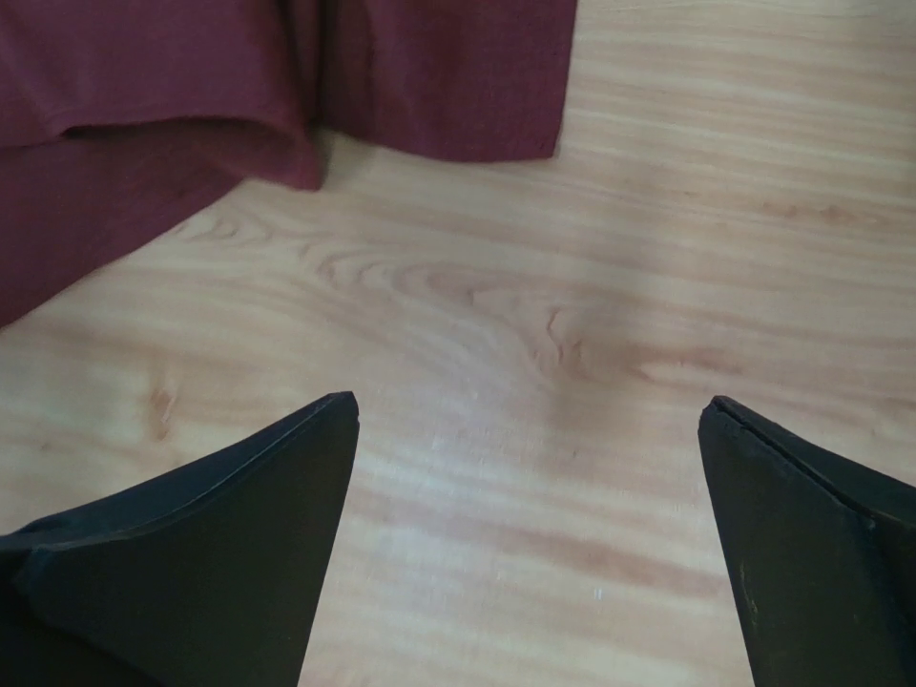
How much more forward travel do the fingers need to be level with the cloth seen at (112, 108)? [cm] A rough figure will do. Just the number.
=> 17
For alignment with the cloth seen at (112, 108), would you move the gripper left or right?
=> left
